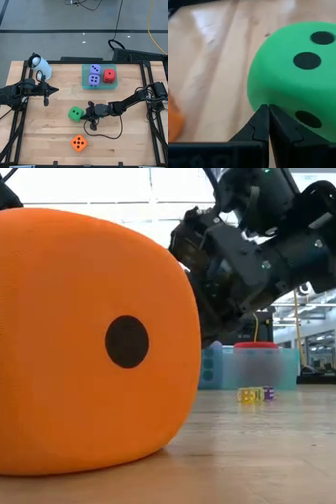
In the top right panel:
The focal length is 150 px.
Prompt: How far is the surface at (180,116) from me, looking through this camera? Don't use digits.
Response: Seventeen centimetres.

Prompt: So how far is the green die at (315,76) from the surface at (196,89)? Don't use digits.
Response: Seventeen centimetres.

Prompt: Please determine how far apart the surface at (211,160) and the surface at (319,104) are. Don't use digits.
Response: Seven centimetres.

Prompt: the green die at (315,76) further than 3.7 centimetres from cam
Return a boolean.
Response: True

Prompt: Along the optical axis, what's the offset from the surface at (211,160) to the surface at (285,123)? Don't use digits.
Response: Four centimetres.

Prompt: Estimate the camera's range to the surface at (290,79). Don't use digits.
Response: Nine centimetres.

